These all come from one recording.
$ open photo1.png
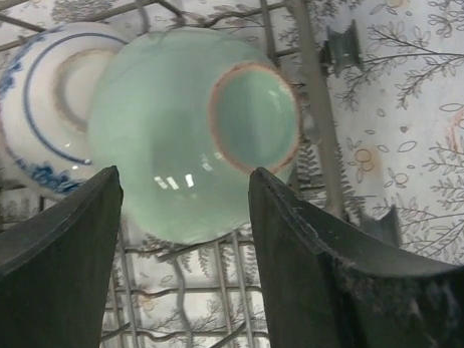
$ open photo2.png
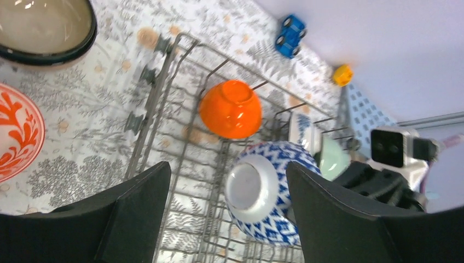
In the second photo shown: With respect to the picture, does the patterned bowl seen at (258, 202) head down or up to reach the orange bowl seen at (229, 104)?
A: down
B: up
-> B: up
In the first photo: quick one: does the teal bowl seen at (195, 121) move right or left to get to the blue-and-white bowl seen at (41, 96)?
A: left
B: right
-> A: left
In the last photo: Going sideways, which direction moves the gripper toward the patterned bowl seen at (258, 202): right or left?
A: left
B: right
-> B: right
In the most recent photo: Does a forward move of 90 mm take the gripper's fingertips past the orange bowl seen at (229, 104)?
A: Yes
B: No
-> B: No
